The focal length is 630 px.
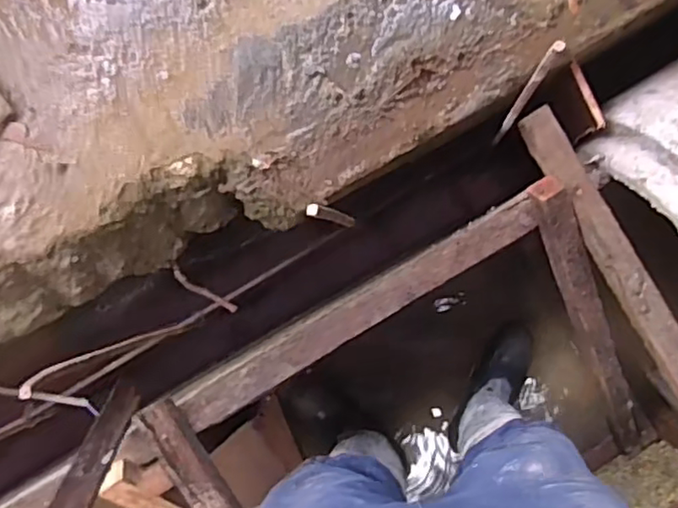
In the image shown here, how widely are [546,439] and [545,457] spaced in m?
0.055

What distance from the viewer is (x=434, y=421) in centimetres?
130.8

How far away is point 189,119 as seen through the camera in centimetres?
84.4

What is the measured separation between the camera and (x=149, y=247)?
938 mm

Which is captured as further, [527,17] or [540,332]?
[540,332]

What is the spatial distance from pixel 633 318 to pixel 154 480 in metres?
0.702

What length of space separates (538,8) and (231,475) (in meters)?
0.986

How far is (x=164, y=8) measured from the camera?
83.6 centimetres

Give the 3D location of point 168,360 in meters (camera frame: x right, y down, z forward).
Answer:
(-0.340, 0.225, 1.372)

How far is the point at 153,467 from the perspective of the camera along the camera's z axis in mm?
883

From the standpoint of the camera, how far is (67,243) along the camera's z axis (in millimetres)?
871

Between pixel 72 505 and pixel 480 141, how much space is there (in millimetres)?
803

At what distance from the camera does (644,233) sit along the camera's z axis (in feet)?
4.199

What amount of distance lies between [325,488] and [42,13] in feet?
2.191

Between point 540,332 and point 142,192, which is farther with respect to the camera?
point 540,332

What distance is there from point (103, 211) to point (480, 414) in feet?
2.402

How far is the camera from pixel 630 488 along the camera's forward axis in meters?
1.135

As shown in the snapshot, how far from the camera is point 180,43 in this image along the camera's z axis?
839 millimetres

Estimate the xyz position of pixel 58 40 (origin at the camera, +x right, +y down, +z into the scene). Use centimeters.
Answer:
(-32.5, -25.3, 83.8)

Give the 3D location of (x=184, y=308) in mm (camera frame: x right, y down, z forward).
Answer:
(-318, 123, 1424)
